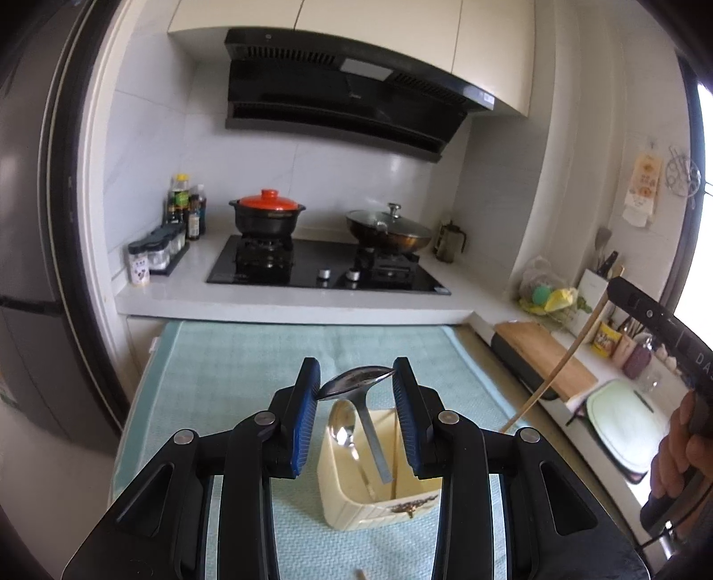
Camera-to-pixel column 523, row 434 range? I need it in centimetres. Pixel column 523, row 434 sits about 6.2 centimetres away.
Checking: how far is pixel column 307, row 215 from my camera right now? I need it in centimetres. I'd estimate 113.3 centimetres.
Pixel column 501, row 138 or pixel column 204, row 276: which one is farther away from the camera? Pixel column 501, row 138 sits farther back.
